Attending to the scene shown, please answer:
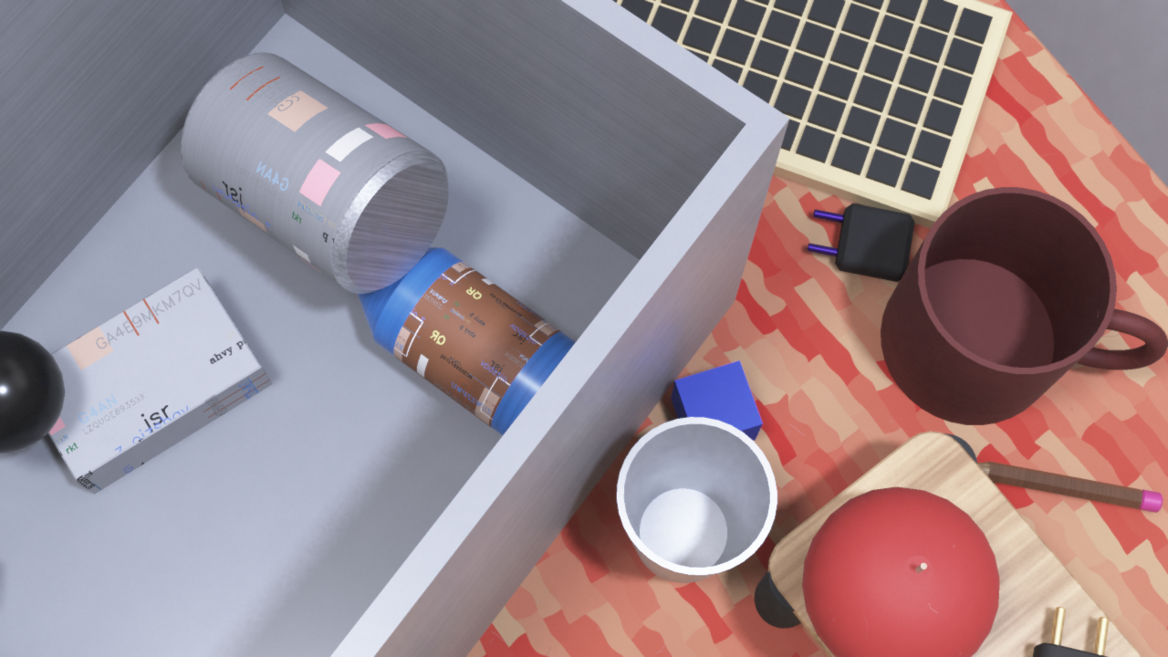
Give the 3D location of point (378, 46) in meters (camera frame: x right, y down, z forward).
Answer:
(-0.104, -0.143, 0.813)

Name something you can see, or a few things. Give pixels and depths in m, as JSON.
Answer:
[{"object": "mug", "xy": [1006, 307], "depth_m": 0.818}, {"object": "can", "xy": [315, 172], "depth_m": 0.710}]

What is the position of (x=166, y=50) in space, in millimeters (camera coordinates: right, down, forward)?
(-204, -136, 785)

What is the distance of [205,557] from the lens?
0.78 meters

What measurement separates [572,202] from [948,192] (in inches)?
7.62

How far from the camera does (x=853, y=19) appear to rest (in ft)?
2.80

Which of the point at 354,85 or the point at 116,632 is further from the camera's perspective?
the point at 354,85

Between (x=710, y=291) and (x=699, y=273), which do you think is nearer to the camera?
(x=699, y=273)

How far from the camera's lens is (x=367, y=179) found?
70.2 cm

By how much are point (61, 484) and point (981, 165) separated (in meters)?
0.50

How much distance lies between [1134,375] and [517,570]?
329mm

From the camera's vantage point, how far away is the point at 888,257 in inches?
32.07

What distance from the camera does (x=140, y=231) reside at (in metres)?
0.83

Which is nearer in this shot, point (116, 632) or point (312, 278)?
point (116, 632)

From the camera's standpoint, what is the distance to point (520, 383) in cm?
74.8

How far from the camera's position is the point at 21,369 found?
72.2 cm

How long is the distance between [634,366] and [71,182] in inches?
12.18

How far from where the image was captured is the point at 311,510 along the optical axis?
0.79 m
